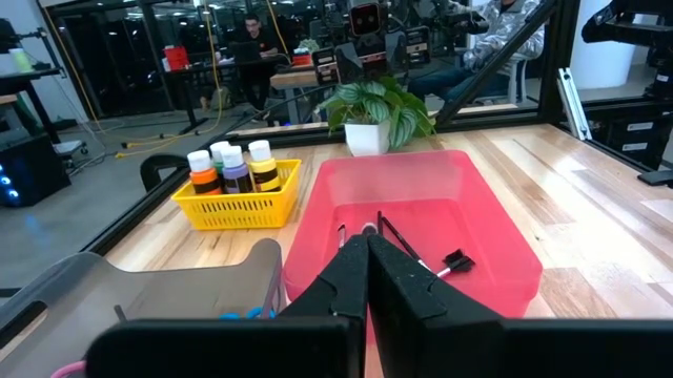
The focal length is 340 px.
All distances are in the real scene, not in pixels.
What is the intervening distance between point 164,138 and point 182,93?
2.318 ft

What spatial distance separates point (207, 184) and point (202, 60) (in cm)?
472.4

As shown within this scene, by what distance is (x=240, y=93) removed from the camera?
4.775 m

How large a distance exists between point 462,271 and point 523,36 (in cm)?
52.6

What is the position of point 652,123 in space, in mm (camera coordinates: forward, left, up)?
(689, -643, 141)

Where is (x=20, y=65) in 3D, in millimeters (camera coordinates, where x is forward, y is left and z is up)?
(3444, 3251, 1297)

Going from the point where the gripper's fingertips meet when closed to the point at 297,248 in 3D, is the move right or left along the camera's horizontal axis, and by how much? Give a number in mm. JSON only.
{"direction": "left", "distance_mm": 47}

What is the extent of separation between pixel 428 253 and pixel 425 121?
34.9 centimetres

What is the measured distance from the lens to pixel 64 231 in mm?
2492

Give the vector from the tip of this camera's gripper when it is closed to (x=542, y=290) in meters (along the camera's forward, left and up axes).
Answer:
(0.193, -0.173, -0.069)

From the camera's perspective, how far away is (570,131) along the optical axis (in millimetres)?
652

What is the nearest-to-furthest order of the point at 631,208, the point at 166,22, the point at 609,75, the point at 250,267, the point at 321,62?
the point at 250,267 < the point at 631,208 < the point at 321,62 < the point at 609,75 < the point at 166,22

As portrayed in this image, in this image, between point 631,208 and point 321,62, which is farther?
point 321,62

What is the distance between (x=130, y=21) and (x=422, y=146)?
5202 millimetres

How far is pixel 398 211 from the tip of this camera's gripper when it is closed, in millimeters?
354

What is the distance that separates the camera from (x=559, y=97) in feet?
2.208

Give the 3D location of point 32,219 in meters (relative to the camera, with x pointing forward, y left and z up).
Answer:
(2.734, 2.493, -0.226)

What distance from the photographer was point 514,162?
0.554m

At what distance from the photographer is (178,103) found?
4.889 m

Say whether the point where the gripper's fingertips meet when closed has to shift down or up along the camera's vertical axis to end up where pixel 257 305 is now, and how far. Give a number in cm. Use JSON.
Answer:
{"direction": "down", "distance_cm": 8.3}

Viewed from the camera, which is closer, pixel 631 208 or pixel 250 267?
pixel 250 267

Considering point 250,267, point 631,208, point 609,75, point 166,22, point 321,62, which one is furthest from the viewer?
point 166,22

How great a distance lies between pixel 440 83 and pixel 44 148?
11.704ft

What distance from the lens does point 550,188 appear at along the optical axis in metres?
0.465

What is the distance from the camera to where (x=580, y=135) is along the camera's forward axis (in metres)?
0.609

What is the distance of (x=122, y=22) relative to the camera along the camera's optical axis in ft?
14.520

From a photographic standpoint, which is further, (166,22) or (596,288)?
(166,22)
